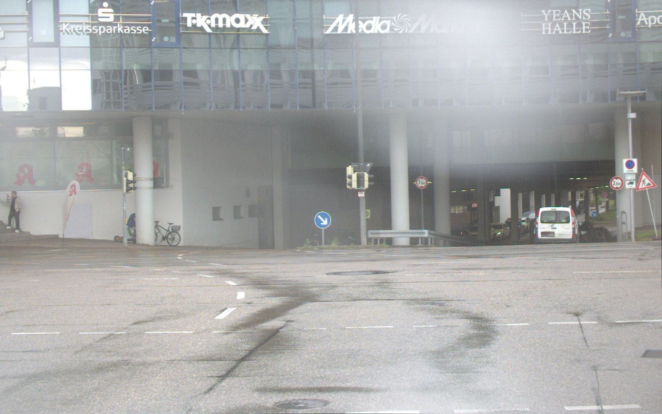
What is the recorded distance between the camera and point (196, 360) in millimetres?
9778

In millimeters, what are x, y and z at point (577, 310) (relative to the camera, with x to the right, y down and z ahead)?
(2881, 1238, 13711)

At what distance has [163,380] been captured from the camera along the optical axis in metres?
9.02

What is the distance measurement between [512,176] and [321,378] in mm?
62581

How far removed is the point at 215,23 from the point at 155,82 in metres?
3.38

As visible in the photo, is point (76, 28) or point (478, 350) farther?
point (76, 28)

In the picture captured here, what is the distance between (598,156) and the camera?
5838 cm

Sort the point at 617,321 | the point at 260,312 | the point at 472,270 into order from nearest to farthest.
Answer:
the point at 617,321 → the point at 260,312 → the point at 472,270

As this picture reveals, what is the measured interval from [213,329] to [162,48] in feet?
118

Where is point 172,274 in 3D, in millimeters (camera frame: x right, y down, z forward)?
(-3048, 1396, 23073)

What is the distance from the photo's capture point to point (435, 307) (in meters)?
14.4

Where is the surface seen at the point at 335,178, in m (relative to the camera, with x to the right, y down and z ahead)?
(0.39, -1.49, 71.91)

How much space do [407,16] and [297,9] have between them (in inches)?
182

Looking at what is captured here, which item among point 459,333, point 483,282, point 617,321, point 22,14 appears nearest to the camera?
point 459,333

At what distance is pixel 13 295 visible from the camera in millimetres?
18040

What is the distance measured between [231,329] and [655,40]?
4071 centimetres

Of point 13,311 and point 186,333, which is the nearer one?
point 186,333

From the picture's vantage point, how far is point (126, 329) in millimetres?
12654

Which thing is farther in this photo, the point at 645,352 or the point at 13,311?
the point at 13,311

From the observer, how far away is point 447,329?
12.1 meters

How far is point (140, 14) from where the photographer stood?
154 feet

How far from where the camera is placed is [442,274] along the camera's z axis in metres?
21.2

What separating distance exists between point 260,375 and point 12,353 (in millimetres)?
2767
